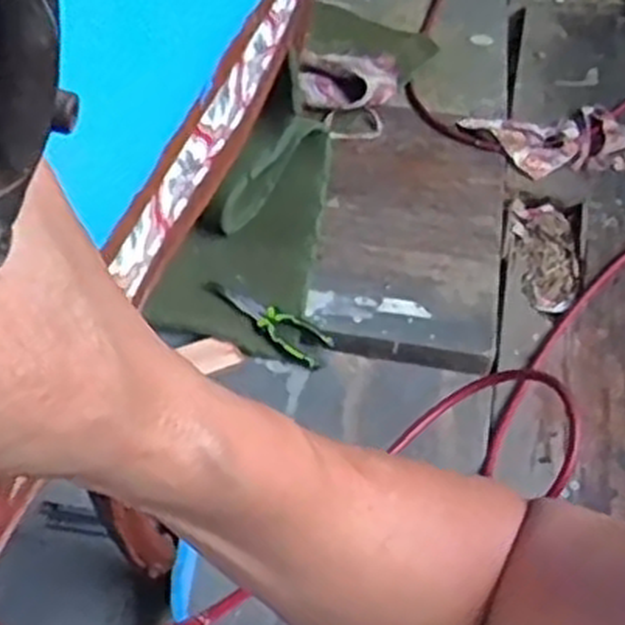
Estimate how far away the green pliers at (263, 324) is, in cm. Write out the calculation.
Edge pixels: (206, 287), (318, 359)
Physical size parallel to the image plane ≈ 18.7 cm
Size in the image = √((318 − 206)² + (359 − 287)²) = 133 px
Focal length ≈ 880 px
Depth = focal length × physical size / size in the image = 880 × 18.7 / 133 = 123.7 cm
